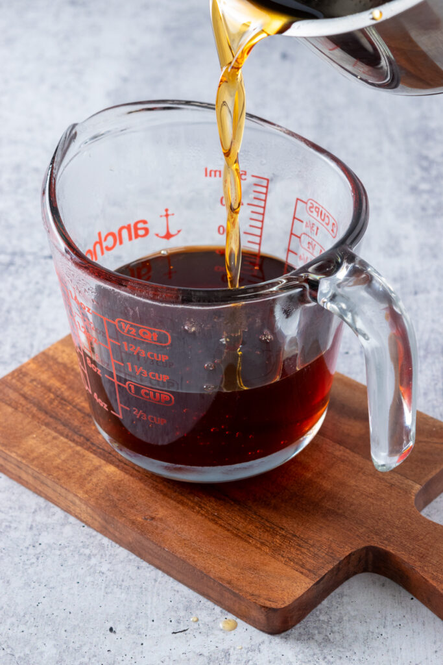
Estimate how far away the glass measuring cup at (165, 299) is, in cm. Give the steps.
Opposite edges: (203, 103), (203, 483)
True size ≈ 14.1 cm
Size in the image = 483 − 103 = 380 px
Focal length ≈ 1840 px
Depth = focal length × true size ÷ size in the image = 1840 × 14.1 ÷ 380 = 68.3 cm
